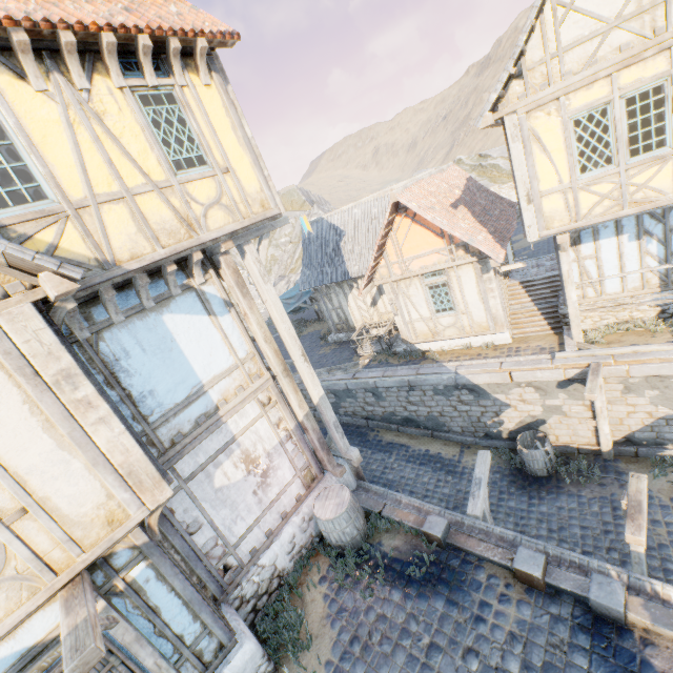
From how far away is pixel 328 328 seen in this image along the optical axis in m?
21.8

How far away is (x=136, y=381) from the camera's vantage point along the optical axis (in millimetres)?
5527

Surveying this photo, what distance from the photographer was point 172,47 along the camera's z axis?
5.26 meters

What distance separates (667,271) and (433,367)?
7.08 m

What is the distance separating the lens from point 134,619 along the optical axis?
4637 mm

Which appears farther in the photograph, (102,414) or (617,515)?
(617,515)

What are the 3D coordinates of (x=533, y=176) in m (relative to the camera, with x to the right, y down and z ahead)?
(4.71, -3.83, 8.04)

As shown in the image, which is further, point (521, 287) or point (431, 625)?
point (521, 287)

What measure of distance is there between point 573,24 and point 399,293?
8.40 metres

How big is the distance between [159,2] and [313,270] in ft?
40.6

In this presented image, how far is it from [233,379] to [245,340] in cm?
83

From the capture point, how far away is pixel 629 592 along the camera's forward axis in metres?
4.99

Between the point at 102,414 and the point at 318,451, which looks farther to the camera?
the point at 318,451

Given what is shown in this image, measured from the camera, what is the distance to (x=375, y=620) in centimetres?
600

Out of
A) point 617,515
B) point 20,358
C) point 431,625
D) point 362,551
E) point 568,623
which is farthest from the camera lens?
point 617,515

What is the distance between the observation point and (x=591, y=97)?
700 centimetres

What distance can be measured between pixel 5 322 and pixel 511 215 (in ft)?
54.0

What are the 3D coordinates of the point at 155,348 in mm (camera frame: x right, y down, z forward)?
(-3102, 207, 5754)

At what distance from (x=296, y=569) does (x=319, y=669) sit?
185 cm

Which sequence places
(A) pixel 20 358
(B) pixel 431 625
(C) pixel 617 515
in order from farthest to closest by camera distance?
(C) pixel 617 515 > (B) pixel 431 625 > (A) pixel 20 358

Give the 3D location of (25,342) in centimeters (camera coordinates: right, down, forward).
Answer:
(-347, 6, 376)

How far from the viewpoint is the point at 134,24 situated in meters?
4.74

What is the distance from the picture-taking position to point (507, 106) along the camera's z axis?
7.66 metres
